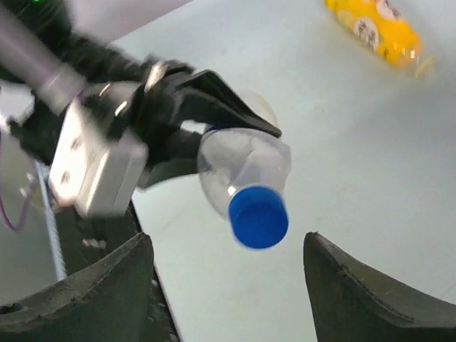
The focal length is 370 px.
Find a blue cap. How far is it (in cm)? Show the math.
Pixel: (256, 209)
Edges: (250, 186), (266, 247)
Apparent size = sqrt((266 - 250)**2 + (247 - 186)**2) = 63 px
Physical size ~ 3.3 cm
Distance = focal length * physical size / apparent size = 370 * 3.3 / 63 = 19.4 cm
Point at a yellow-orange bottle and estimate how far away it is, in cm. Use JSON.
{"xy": [365, 11], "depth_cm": 52.2}
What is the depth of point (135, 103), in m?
0.22
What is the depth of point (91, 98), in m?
0.19
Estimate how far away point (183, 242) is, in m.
0.50
